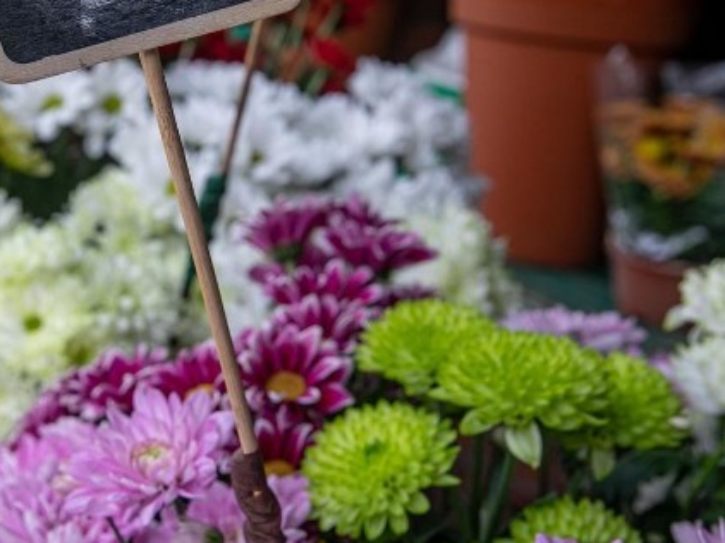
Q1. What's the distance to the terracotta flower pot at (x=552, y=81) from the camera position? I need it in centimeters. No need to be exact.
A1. about 180 cm

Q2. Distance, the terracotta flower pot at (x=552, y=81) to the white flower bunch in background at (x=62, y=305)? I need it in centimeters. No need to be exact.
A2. about 86 cm

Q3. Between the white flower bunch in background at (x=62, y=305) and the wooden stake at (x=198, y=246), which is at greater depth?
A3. the white flower bunch in background

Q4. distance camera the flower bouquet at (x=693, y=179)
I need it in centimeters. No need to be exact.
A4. about 164 cm

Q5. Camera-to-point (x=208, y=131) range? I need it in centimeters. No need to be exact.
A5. about 119 cm

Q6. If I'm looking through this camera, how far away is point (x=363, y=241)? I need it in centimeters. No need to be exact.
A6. about 101 cm

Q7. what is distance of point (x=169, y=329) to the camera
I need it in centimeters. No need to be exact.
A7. about 112 cm

